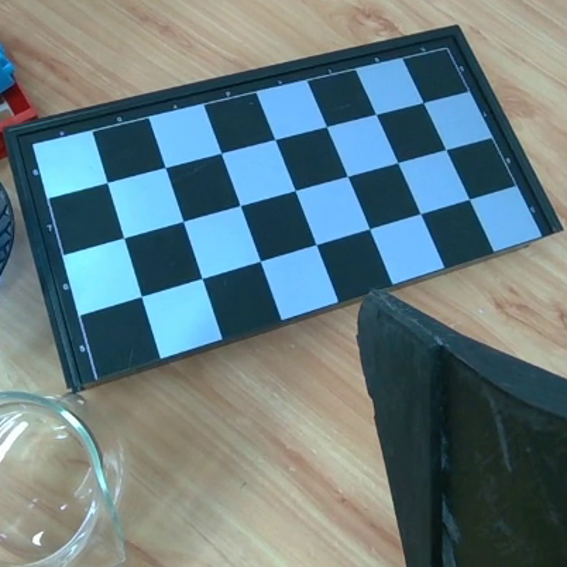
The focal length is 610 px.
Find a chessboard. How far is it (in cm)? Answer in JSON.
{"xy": [244, 196], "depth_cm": 36.2}
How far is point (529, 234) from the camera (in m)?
0.376
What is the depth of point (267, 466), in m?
0.351
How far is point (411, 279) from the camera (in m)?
0.362
